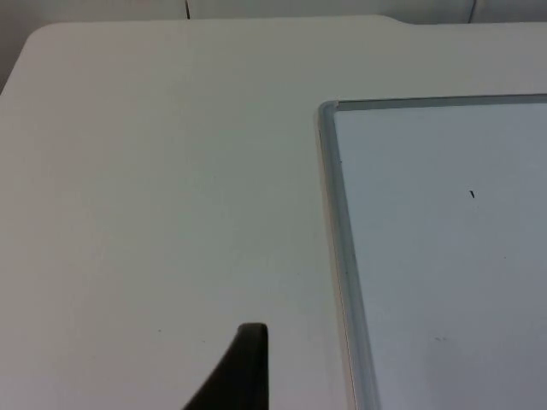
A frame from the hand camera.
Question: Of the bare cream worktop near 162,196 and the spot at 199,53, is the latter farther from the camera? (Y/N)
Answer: Y

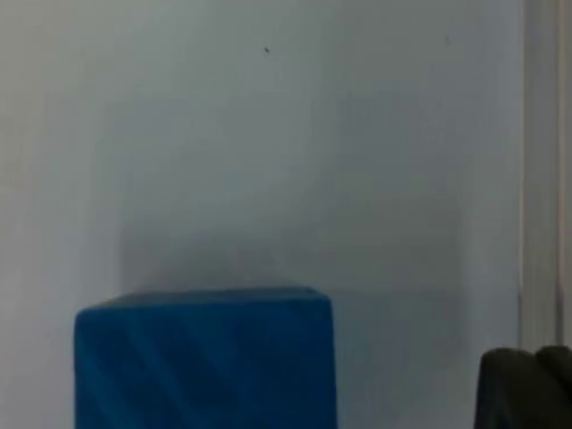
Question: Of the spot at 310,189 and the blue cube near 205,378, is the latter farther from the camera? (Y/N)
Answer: N

